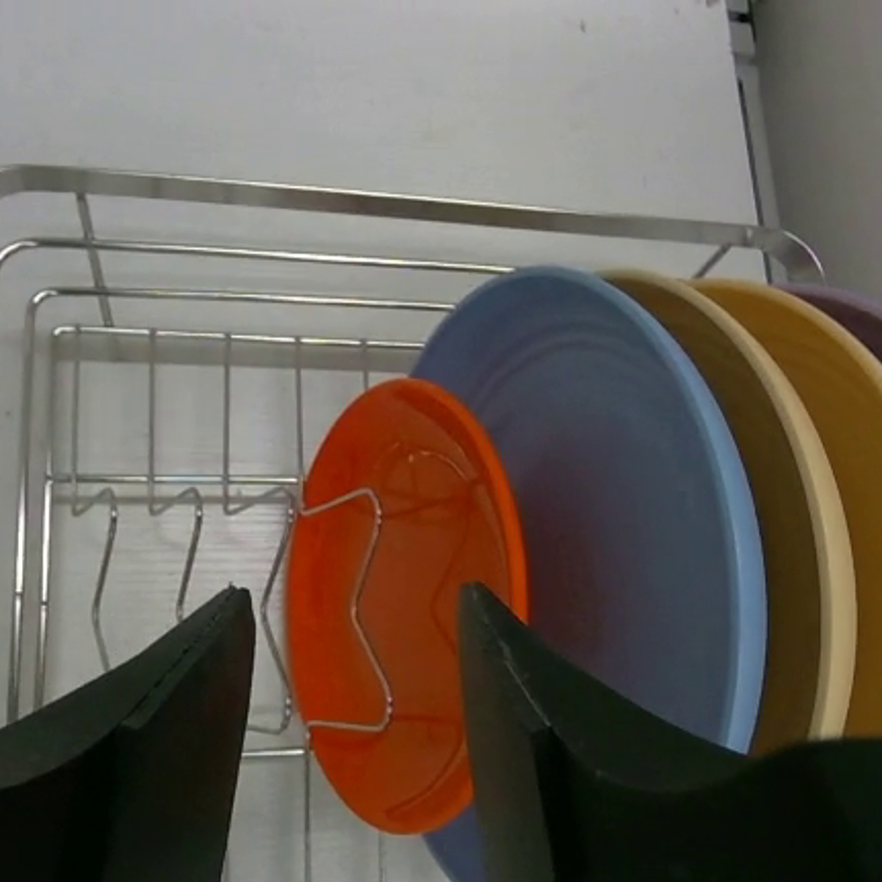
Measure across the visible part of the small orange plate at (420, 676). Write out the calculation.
Physical size ≈ 14.2 cm
Opposite edges: (407, 377), (407, 833)
Size in the image = 833 − 377 = 456 px
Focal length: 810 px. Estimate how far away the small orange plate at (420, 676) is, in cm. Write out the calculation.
Depth = focal length × physical size / size in the image = 810 × 14.2 / 456 = 25.2 cm
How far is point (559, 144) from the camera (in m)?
0.420
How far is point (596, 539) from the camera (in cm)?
23.6
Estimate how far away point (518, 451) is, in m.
0.272
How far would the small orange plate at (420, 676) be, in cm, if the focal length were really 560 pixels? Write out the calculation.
Depth = focal length × physical size / size in the image = 560 × 14.2 / 456 = 17.4 cm
